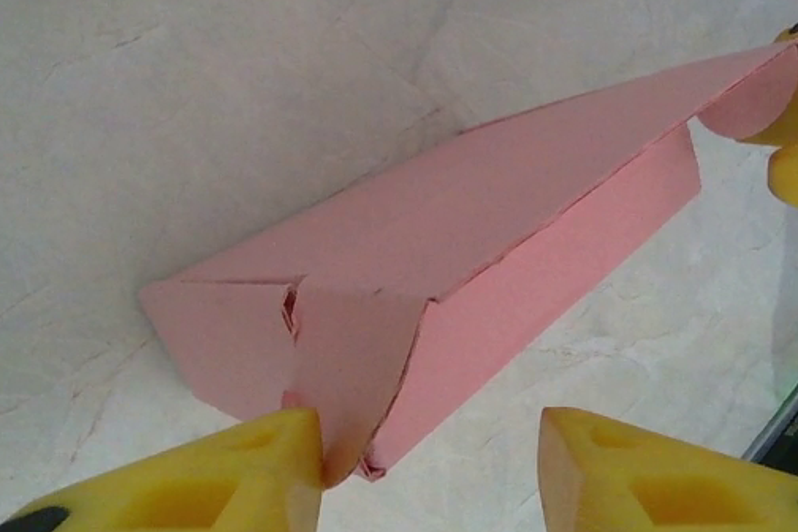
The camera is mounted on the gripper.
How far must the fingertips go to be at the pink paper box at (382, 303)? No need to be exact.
approx. 2 centimetres
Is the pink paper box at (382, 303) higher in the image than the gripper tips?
yes
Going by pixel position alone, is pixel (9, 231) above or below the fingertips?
above
